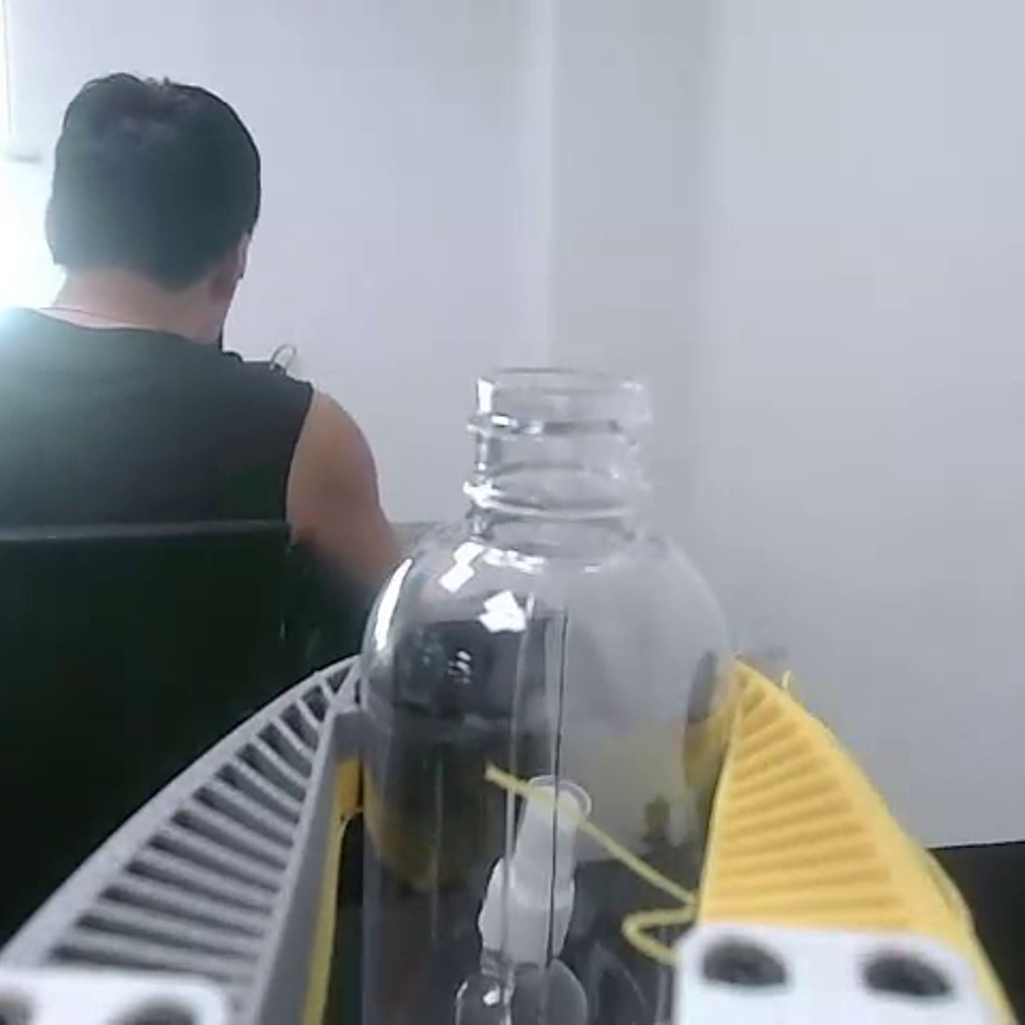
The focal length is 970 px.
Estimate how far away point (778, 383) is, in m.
1.250
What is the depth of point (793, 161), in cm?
121.4
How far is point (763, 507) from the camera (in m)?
1.285
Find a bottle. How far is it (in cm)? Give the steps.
Location: (545, 639)
Edges: (361, 698), (731, 695)
Size in pixels = sqrt((731 - 361)^2 + (698 - 695)^2) = 370 px
Physical size ≈ 4.4 cm
Distance from the camera = focal length * physical size / size in pixels = 970 * 4.4 / 370 = 11.5 cm
